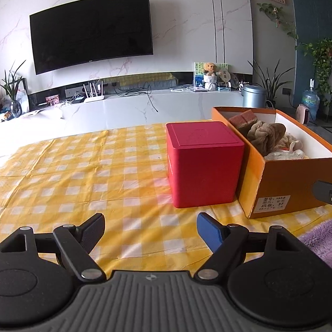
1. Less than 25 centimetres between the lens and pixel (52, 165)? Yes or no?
no
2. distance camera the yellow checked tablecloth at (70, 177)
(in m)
around 0.432 metres
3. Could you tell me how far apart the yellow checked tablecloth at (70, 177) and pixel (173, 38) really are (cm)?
around 184.8 centimetres
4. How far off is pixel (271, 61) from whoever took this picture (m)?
around 1.955 metres
